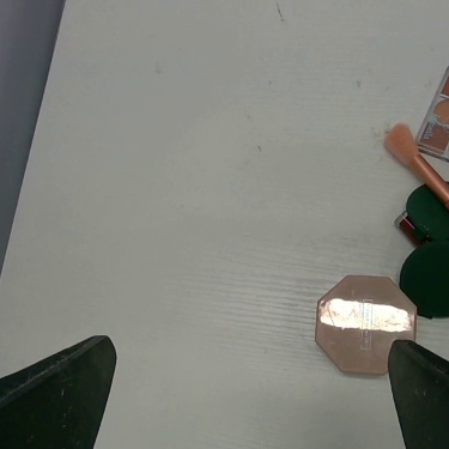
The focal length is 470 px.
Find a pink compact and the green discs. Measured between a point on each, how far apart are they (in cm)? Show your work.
Pink compact: pixel (366, 325), depth ≈ 29.6 cm
Green discs: pixel (441, 278), depth ≈ 30.4 cm
Offset across the image ≈ 5.8 cm
Depth offset = 30.4 - 29.6 = 0.8 cm
Straight-line distance = sqrt(offset across the image^2 + depth offset^2) = sqrt(5.8^2 + 0.8^2) = 5.9 cm
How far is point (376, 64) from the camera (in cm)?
35.2
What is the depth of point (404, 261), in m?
0.326
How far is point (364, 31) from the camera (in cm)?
35.7
